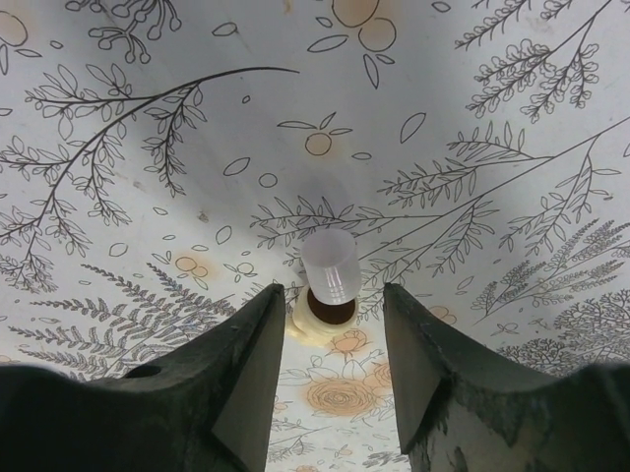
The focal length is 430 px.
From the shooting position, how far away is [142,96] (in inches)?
5.07

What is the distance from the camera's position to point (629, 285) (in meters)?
0.168

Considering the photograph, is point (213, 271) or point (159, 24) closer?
point (159, 24)

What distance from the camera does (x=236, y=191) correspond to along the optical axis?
15.0cm

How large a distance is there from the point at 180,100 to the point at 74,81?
0.031 metres

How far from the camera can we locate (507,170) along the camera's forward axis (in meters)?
0.136

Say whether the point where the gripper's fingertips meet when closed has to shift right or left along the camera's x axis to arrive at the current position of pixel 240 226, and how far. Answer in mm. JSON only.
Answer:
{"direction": "left", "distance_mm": 34}

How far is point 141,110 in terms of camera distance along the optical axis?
0.432ft

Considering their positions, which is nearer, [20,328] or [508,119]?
[508,119]

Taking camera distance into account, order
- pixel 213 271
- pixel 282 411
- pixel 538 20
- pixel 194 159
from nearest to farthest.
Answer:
pixel 538 20 → pixel 194 159 → pixel 213 271 → pixel 282 411

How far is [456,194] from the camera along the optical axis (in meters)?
0.144

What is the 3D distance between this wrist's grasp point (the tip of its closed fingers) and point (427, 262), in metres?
0.043

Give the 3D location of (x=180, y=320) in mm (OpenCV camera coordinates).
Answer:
(-63, 39, 201)

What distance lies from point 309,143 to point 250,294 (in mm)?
79

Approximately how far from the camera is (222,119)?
0.132m

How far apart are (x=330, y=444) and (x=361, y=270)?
0.172 metres

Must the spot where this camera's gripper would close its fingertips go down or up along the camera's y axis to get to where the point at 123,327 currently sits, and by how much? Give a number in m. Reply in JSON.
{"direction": "down", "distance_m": 0.024}

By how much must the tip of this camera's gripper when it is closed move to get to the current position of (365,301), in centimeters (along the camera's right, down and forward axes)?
(1.5, 0.8, 3.5)

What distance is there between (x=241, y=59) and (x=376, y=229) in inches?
2.90

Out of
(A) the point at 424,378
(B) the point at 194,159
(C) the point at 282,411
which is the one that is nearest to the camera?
(A) the point at 424,378

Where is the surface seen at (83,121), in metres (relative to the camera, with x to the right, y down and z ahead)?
(-0.072, -0.036, 0.136)

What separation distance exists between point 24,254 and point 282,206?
11.1cm

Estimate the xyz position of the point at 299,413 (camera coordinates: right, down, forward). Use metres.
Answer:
(-0.009, 0.108, 0.257)

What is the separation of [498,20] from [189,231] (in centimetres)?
12.3

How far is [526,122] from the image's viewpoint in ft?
0.410

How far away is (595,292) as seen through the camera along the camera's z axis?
0.563 ft

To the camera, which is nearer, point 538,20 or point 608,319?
point 538,20
